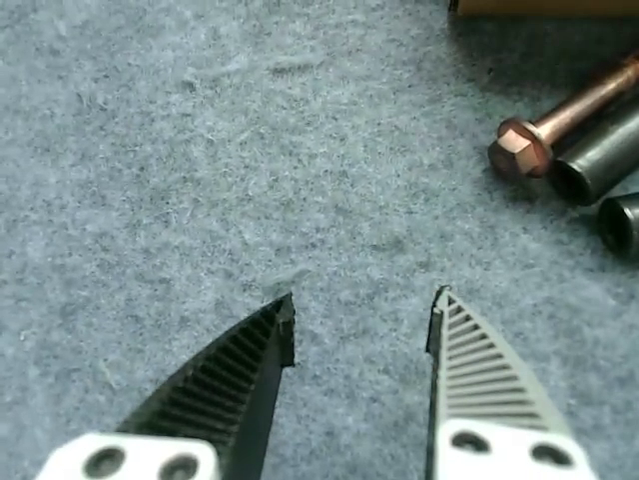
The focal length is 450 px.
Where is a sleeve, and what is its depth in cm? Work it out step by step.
Location: (604, 159)
Edges: (589, 132), (624, 178)
Size in pixels = √((624 - 589)² + (178 - 132)²) = 58 px
True size ≈ 1.6 cm
Distance from the camera = focal length · true size / size in pixels = 450 · 1.6 / 58 = 12.4 cm
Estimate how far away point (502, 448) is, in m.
0.074
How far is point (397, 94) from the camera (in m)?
0.156
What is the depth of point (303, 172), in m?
0.157
